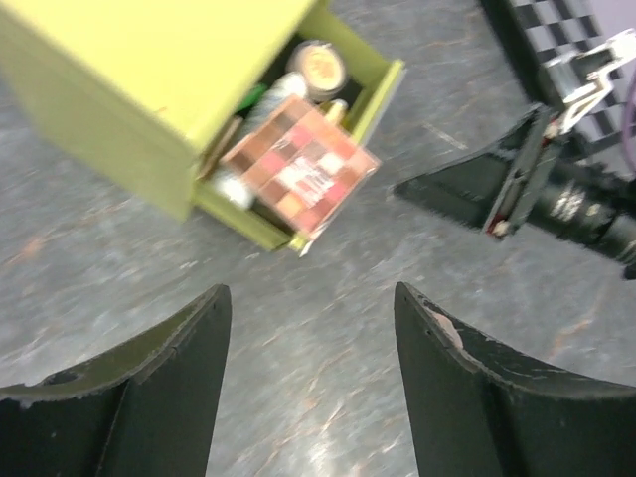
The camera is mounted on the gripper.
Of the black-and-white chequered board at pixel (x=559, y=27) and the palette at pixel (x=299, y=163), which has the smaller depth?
the palette

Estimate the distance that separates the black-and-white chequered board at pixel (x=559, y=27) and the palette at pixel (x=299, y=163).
19.1 inches

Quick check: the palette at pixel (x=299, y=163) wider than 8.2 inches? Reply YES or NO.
NO

